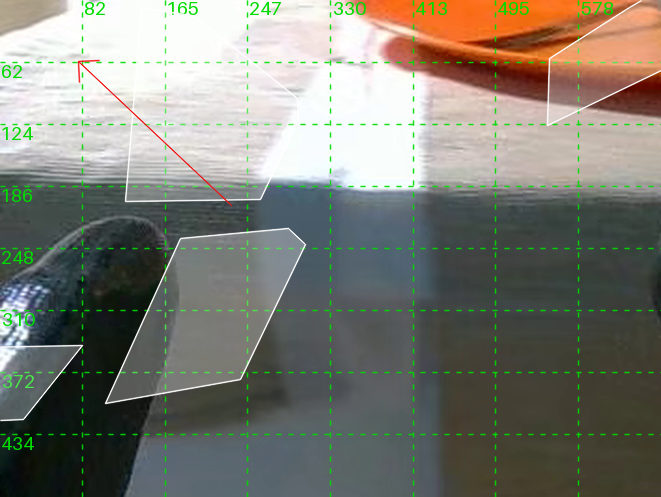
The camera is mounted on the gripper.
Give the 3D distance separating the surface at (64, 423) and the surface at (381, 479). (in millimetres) 181 mm
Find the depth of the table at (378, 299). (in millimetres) 198 mm
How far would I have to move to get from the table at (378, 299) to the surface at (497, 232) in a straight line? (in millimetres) 36 mm
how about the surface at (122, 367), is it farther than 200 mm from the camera No
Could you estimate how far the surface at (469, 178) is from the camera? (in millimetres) 199 mm
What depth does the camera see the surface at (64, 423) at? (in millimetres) 68 mm
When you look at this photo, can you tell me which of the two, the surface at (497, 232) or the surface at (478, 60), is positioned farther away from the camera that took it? The surface at (478, 60)
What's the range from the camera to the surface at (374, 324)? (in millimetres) 203 mm
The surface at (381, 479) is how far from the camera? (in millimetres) 236 mm
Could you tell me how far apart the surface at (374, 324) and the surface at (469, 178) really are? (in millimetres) 46 mm
